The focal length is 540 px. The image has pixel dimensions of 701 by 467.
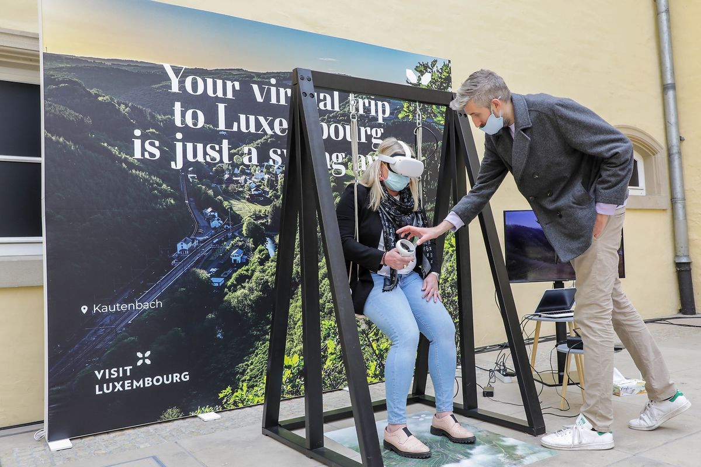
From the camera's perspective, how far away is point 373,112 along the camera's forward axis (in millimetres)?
4059

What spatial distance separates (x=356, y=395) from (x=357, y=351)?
175 millimetres

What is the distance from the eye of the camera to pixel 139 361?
3037 millimetres

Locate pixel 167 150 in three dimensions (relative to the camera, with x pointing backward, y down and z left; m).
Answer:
(-3.21, -0.49, 1.08)

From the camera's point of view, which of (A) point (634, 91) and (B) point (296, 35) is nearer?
(B) point (296, 35)

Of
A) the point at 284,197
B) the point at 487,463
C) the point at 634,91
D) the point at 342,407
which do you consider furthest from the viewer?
the point at 634,91

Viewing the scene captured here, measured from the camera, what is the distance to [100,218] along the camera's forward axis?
2.99 meters

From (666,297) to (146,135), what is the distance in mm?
6219

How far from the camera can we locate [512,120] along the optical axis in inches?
100

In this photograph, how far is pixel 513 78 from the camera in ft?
17.5

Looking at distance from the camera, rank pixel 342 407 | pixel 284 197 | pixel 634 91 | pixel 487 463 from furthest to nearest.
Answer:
pixel 634 91 > pixel 342 407 > pixel 284 197 > pixel 487 463

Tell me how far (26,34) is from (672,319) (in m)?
6.75

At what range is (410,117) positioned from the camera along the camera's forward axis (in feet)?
13.9

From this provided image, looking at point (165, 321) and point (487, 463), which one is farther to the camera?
point (165, 321)

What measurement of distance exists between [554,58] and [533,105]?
3662mm

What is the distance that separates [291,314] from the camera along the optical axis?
367 centimetres

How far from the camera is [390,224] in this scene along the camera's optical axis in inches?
107

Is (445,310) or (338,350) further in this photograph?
(338,350)

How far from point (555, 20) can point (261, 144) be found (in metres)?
3.93

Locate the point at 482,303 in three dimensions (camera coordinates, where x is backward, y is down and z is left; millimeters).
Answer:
(-4895, 628, -1191)

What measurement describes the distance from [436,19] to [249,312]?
307 cm

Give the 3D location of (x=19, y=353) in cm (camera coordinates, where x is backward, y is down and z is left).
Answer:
(-302, 67, 184)

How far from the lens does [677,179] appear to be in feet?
22.0
